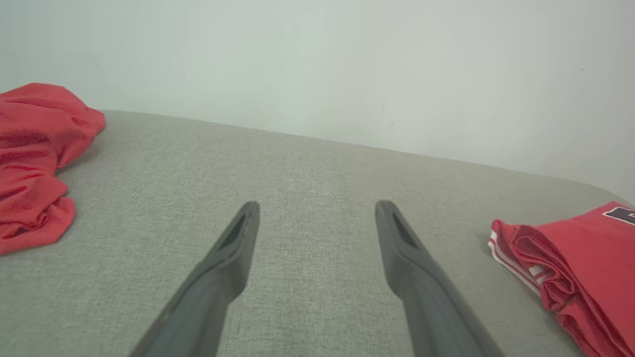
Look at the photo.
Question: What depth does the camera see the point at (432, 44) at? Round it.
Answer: About 57 cm.

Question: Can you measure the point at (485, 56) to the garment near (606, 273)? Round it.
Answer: About 49 cm.

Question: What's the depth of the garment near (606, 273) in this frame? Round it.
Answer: About 23 cm.

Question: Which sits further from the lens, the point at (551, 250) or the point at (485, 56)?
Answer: The point at (485, 56).

